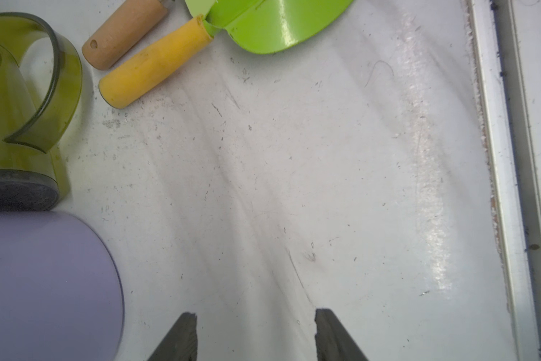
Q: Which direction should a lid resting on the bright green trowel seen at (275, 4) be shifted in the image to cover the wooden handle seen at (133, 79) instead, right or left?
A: left
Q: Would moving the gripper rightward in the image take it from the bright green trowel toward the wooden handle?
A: no
